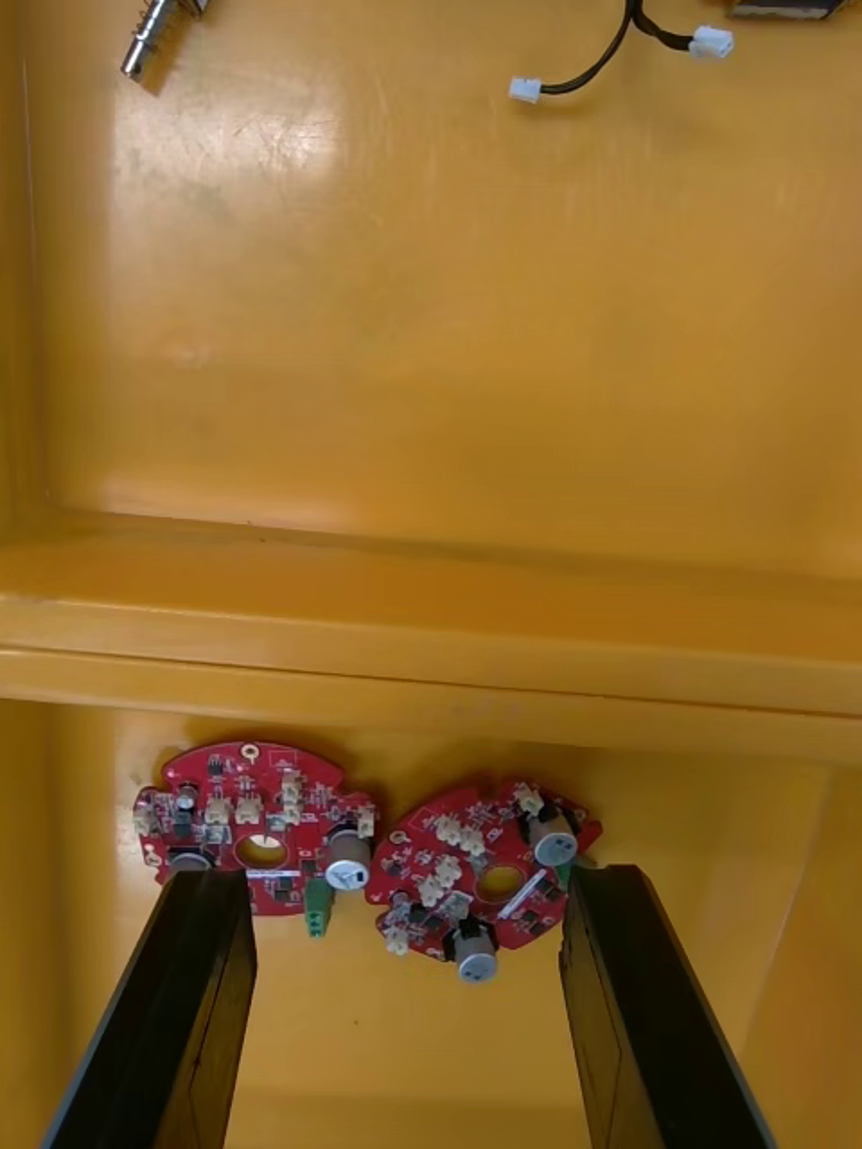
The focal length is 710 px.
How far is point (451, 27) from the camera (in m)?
0.197
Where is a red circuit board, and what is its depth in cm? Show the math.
Position in the image: (207, 803)
Opposite edges: (145, 788), (326, 846)
Size in pixels = √((326 − 145)² + (846 − 788)²) = 190 px
Physical size ≈ 7.0 cm
Distance from the camera = focal length × physical size ÷ size in pixels = 710 × 7.0 ÷ 190 = 26.2 cm
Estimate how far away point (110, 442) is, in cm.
23.1
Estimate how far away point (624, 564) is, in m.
0.244
